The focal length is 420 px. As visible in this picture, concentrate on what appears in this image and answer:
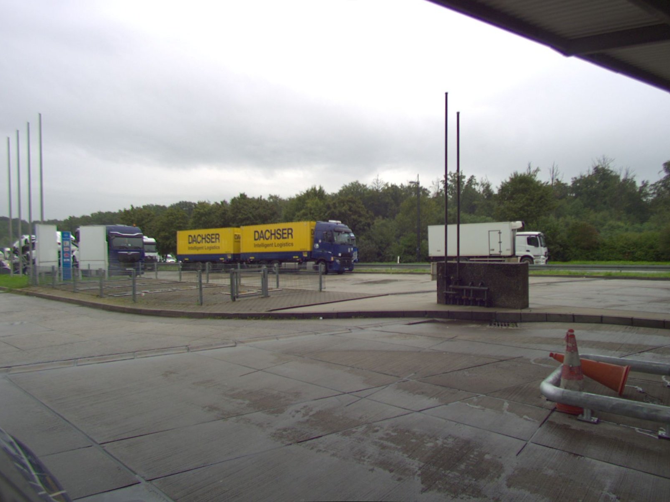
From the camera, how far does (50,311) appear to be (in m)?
12.6

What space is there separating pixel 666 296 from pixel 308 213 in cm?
4289

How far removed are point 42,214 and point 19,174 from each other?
5763mm

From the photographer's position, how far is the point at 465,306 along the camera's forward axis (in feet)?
33.0

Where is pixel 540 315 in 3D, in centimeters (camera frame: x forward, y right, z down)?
(869, 437, 132)

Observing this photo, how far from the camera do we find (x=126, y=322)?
996 centimetres

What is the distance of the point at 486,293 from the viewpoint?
9834 millimetres

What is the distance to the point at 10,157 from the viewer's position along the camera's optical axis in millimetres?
31121

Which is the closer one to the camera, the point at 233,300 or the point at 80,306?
the point at 233,300

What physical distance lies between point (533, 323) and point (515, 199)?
40.3 meters

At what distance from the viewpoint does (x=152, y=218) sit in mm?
78233

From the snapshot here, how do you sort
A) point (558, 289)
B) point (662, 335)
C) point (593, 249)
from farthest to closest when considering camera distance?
point (593, 249)
point (558, 289)
point (662, 335)

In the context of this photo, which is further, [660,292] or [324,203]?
[324,203]

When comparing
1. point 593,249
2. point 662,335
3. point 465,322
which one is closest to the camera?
point 662,335

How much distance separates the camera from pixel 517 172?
4394 cm

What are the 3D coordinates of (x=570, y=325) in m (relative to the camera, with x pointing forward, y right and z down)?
(8.06, 4.65, 1.43)

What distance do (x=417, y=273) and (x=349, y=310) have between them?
20496 millimetres

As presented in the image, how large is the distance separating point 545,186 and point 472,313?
1557 inches

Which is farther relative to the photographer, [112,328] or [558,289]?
[558,289]

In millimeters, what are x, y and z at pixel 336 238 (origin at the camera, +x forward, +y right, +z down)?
(30662, 101, -878)

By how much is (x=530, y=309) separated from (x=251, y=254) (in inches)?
1127

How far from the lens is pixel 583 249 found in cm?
3983

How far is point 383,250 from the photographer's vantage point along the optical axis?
52.8 meters
